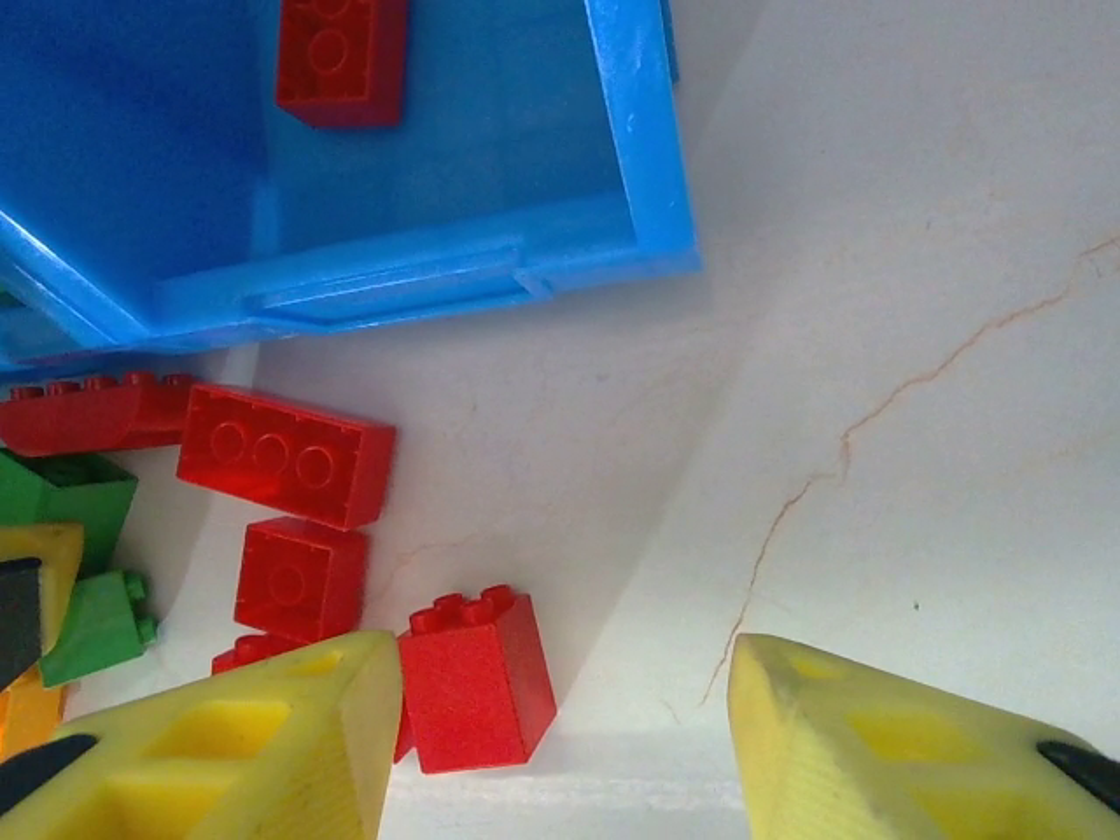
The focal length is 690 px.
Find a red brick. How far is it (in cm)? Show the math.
Pixel: (478, 679)
Edge pixels: (464, 597), (480, 769)
Size in pixels = √((480 - 464)² + (769 - 597)²) = 173 px
Actual size ≈ 4.5 cm
Distance from the camera = focal length × actual size / size in pixels = 690 × 4.5 / 173 = 17.9 cm
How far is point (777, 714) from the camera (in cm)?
7.6
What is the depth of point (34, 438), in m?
0.222
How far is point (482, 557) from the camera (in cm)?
21.6
